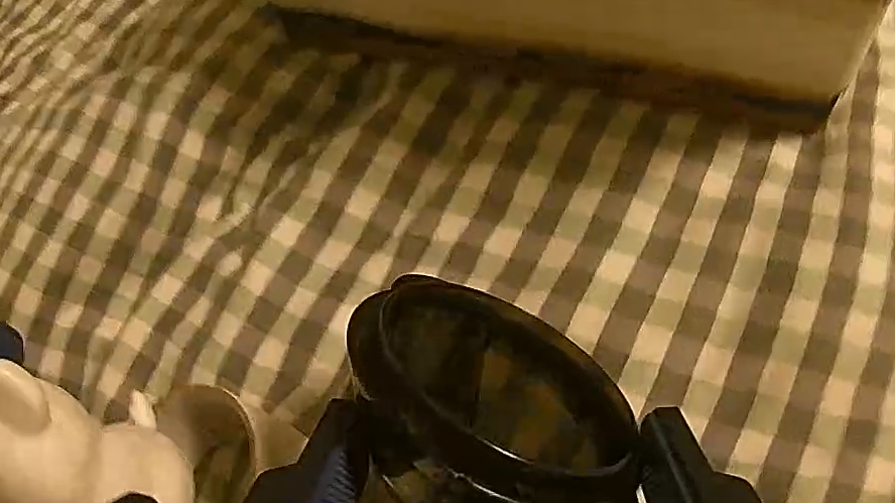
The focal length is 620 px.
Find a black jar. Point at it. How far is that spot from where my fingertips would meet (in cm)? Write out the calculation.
Where the fingertips would meet: pixel (512, 426), depth ≈ 12.9 cm
Black jar: pixel (497, 467), depth ≈ 9.0 cm
Forward = object depth - fingertip depth = 9.0 - 12.9 = -3.9 cm
Right of the fingertips ≈ -0.3 cm
Down from the fingertips ≈ -0.5 cm
Total distance = sqrt(forward^2 + right^2 + down^2) = sqrt((-3.9)^2 + (-0.3)^2 + (-0.5)^2) = 3.9 cm
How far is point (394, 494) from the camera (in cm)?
10.0
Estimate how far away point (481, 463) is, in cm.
9.0
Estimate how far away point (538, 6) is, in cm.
18.1
